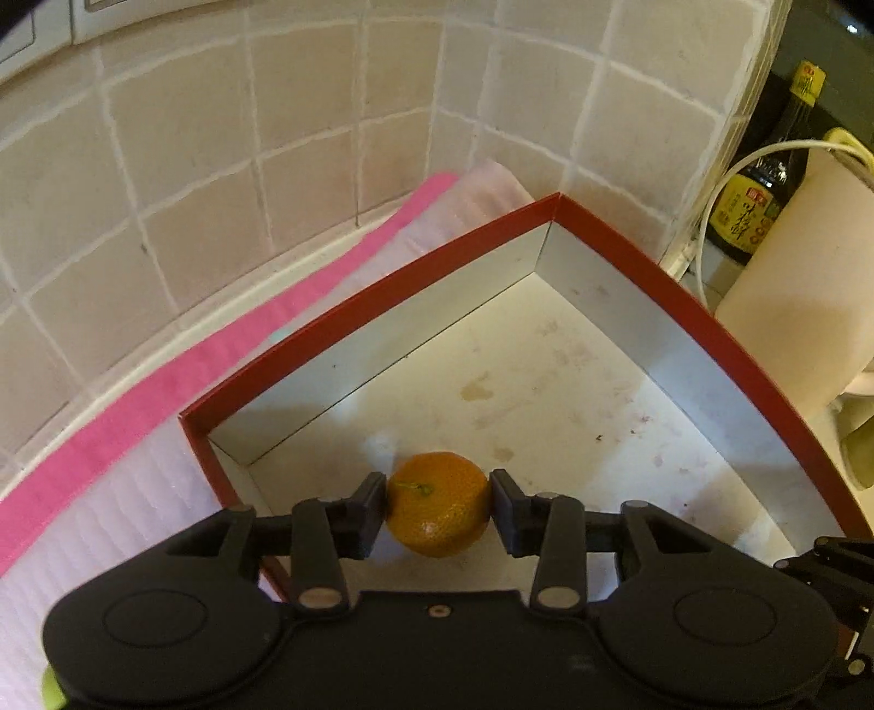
Q1. If the true camera distance of the dark sauce bottle at pixel (760, 186) were mistakenly recorded as the distance of the small orange at pixel (437, 503), would the recorded value for the small orange at pixel (437, 503) be too low or too high?
A1. too high

Q2. Under the convention that brightness falls off with distance from the lens in a depth image, which object shows up more brightly, the dark sauce bottle at pixel (760, 186) or the small orange at pixel (437, 503)?
A2. the small orange

Q3. Would the dark sauce bottle at pixel (760, 186) appear on the right or left if this photo were shown mirrored?
A3. left

Q4. If a person described the small orange at pixel (437, 503) as being to the left of the dark sauce bottle at pixel (760, 186) here, did they make an error?
A4. no

